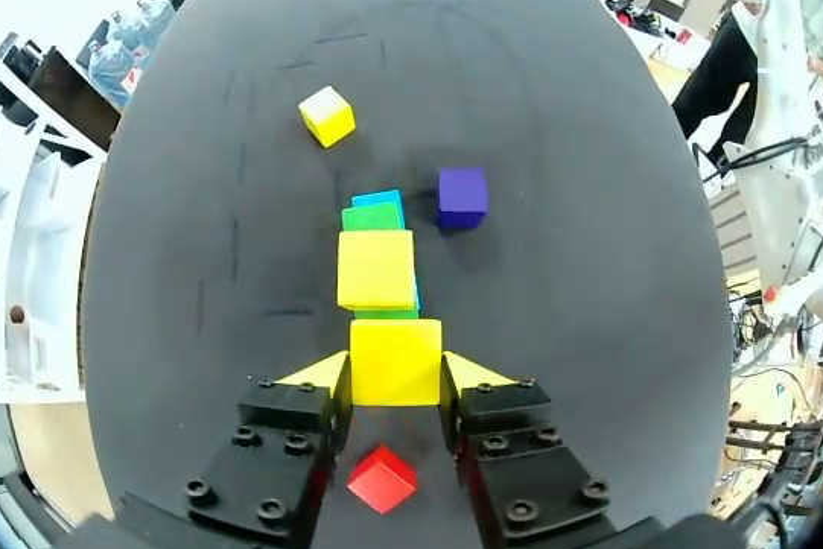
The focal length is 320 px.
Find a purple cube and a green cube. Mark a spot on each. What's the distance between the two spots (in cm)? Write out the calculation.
Purple cube: pixel (463, 189), depth ≈ 19.9 cm
Green cube: pixel (382, 216), depth ≈ 16.5 cm
Gap in the image plane ≈ 5.3 cm
Depth gap = 19.9 - 16.5 = 3.4 cm
Straight-line distance = sqrt(gap in the image plane^2 + depth gap^2) = sqrt(5.3^2 + 3.4^2) = 6.3 cm
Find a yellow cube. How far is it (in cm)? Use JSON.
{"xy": [396, 353], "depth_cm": 10.3}
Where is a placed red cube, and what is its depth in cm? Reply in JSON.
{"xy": [382, 479], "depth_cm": 14.9}
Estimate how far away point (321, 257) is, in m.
0.221
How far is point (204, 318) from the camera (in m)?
0.209
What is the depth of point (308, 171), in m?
0.242
